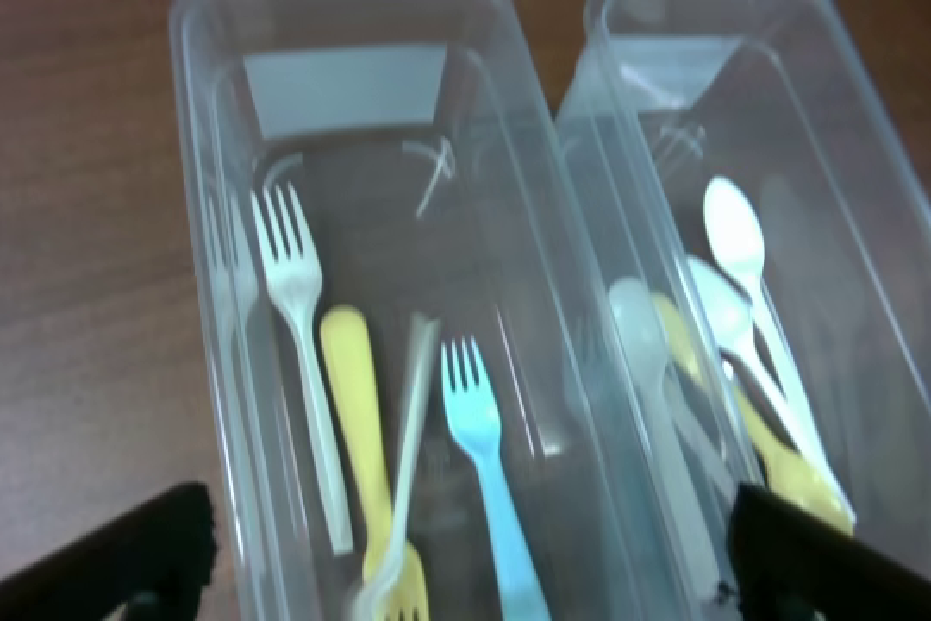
Query: Figure out whether the white plastic fork at <290, 259> lies left or right of the hand.
Result: left
Query: Project the fingertip-to-yellow spoon at <795, 482> vector onto the approach axis: how long is it?
Result: 14.9 centimetres
Query: How far does the hand have to reach forward to get level with the white fork handle at <321, 430>?
Result: 13.8 centimetres
Query: Tell me whether the yellow spoon at <795, 482> is left or right of the end effector.
Result: right
Query: To get my fingers lined up with the white spoon at <642, 337>, which way and how far do I move sideways?
Result: 8.8 centimetres to the right
Query: In gripper-forward terms, how far away is the white spoon at <642, 337> from the tips?
Result: 18.5 centimetres
Query: Estimate depth: the white plastic fork at <290, 259>.
Result: 27.3 centimetres
